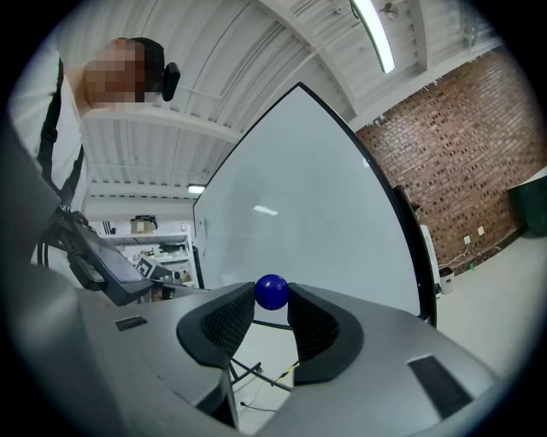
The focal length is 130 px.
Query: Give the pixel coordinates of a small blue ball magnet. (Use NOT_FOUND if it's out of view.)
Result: column 272, row 293
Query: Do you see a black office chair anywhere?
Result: No
